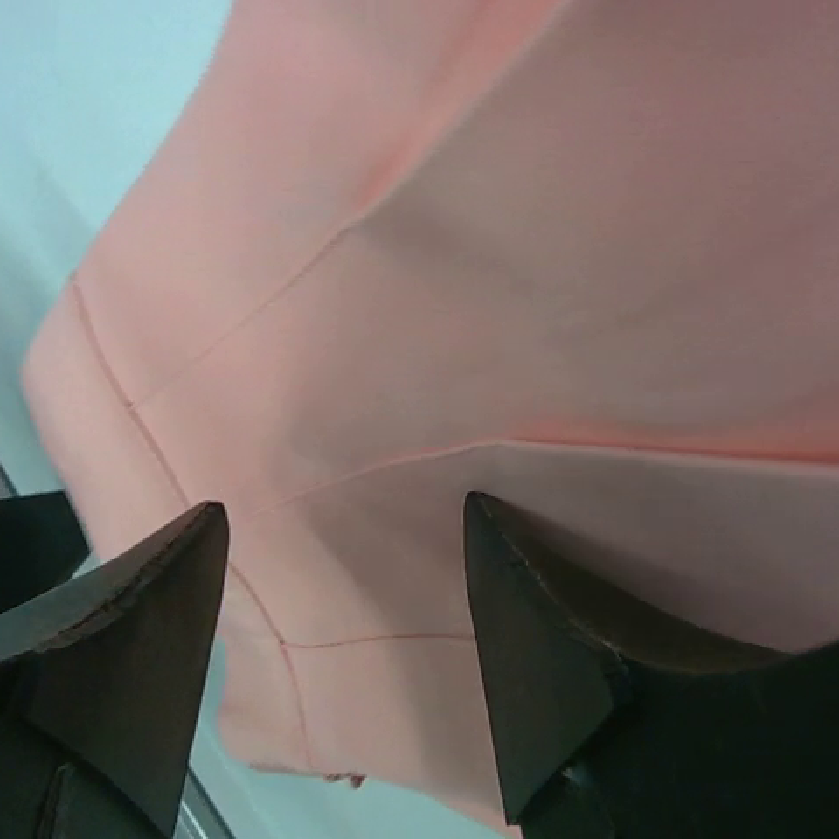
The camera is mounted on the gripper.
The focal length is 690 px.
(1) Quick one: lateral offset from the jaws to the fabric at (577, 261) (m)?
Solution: right: 0.039 m
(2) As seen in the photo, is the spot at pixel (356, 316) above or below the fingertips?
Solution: above
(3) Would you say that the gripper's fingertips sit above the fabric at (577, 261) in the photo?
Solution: no
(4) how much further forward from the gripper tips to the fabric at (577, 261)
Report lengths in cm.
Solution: 1.0 cm
